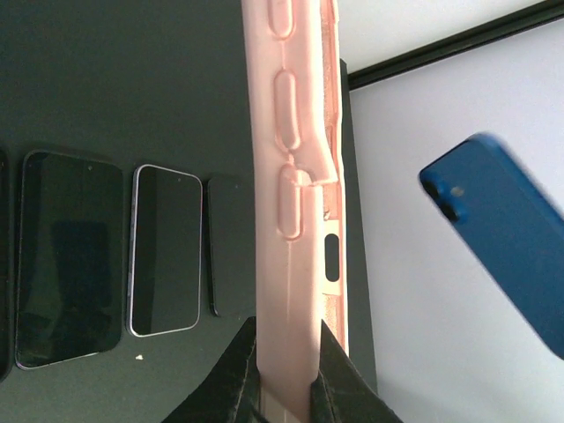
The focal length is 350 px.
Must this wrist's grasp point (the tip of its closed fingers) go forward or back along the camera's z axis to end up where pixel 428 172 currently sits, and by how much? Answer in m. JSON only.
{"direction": "forward", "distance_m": 0.113}

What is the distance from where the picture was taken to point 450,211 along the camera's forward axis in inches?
8.35

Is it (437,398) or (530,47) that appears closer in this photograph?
(530,47)

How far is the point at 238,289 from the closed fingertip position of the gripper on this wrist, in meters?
0.300

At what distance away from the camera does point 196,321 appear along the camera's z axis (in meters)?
0.333

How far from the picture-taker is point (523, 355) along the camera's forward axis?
59.2 cm

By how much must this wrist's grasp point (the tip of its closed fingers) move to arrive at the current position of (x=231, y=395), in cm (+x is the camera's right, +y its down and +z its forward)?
(-0.9, -0.4, -4.0)

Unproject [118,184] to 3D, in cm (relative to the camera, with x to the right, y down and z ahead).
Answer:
(-13.4, -2.4, 28.1)

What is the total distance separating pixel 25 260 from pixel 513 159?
28.9cm

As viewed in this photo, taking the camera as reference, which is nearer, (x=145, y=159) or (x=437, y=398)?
(x=145, y=159)

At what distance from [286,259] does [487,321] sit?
699 millimetres

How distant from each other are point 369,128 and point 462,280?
369 mm

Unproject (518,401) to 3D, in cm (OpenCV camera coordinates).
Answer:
(40.6, 32.4, 59.3)

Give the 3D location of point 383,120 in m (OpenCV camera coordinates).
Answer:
(0.219, -0.204, 0.754)

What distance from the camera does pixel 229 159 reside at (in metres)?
0.400

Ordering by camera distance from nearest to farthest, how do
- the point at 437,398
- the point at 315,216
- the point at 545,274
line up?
the point at 315,216
the point at 545,274
the point at 437,398

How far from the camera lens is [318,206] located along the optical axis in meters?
0.064

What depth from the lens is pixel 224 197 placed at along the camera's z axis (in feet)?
1.259

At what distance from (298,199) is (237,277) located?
13.31 inches

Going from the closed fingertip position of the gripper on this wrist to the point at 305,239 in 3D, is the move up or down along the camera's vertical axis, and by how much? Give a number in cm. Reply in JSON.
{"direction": "up", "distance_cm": 2.9}

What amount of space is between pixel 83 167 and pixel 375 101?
65.5 centimetres

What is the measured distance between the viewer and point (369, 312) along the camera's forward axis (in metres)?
0.679

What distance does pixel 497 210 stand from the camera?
183mm

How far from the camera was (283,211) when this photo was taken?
0.206 feet

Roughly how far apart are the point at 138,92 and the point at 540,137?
0.640 metres

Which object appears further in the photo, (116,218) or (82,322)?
(116,218)

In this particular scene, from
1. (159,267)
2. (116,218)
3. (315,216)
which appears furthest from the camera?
(159,267)
